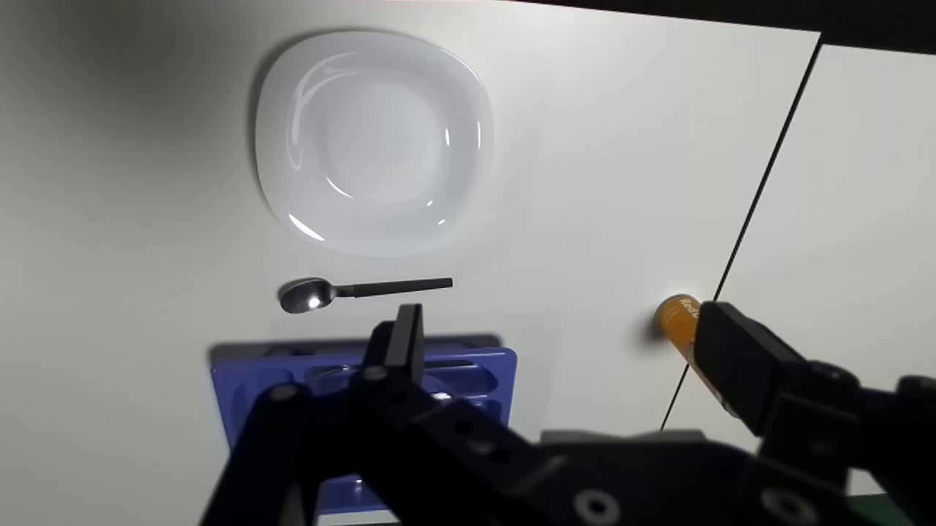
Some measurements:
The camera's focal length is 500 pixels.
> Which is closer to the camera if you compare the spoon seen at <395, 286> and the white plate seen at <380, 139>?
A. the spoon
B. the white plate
B
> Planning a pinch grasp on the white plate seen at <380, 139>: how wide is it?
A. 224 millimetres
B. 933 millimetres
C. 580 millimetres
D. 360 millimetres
A
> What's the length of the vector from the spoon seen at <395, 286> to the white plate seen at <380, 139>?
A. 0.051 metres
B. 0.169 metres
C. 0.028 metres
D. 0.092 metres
B
